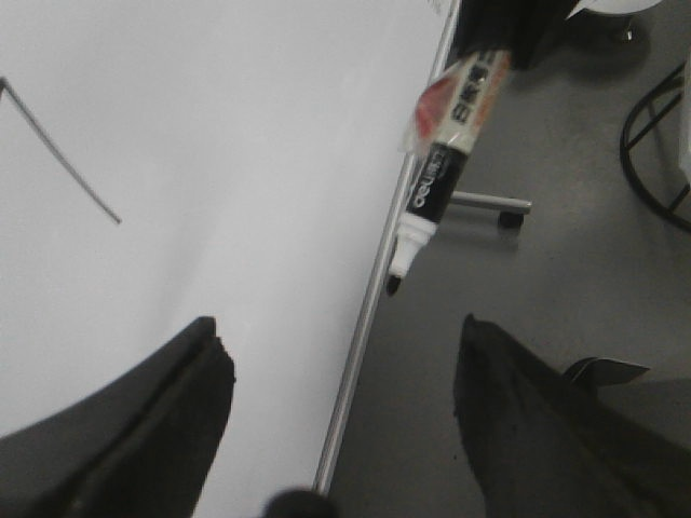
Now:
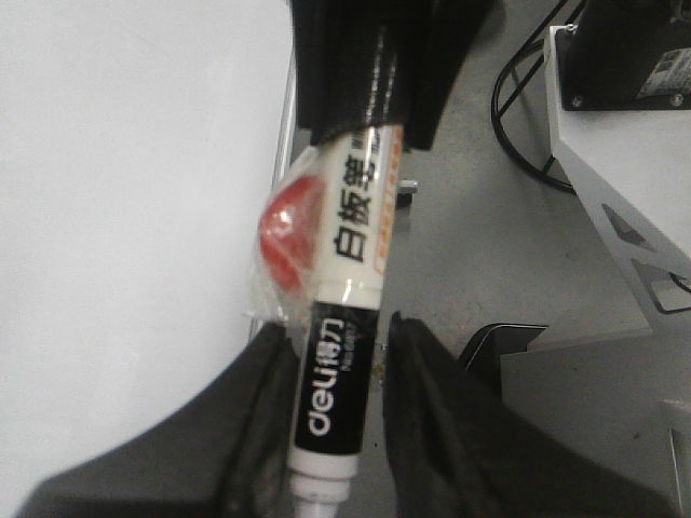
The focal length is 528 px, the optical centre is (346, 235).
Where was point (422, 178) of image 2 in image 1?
[537, 201]
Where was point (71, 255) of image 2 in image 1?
[242, 201]
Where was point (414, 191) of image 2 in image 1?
[526, 212]
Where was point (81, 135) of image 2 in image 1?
[261, 108]
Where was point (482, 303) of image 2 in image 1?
[584, 335]
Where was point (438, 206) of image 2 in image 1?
[550, 231]
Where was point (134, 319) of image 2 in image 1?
[279, 264]
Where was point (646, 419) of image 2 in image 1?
out of view
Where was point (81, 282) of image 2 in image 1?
[246, 224]
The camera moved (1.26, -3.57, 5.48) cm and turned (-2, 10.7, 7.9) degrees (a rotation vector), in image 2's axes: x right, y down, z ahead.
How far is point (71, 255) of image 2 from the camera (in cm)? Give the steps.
Match in image 1: (242, 201)
Lens distortion: small
With the camera's turn undone = (242, 201) rotated by (2, -10.7, -7.9) degrees = (129, 203)
Disparity in x = 129 - 71 = 58 px
Pixels from centre = 129 - 346 = -217 px
Depth = (focal length · move right - pixels from centre · move ahead) / disparity = (528 · 1.26 - (-217) · 5.48) / 58 = (665.28 - (-1189.16)) / 58 = 1854.44 / 58 = 32.0 cm
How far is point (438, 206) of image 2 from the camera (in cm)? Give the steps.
Match in image 1: (550, 231)
Lens distortion: small
With the camera's turn undone = (550, 231) rotated by (2, -10.7, -7.9) degrees = (440, 193)
Disparity in y = 193 - 206 = -13 px
Pixels from centre = 193 - 235 = -42 px
Depth = (focal length · move down - pixels from centre · move ahead) / disparity = (528 · (-3.57) - (-42) · 5.48) / (-13) = (-1884.96 - (-230.16)) / (-13) = -1654.8 / (-13) = 127.3 cm
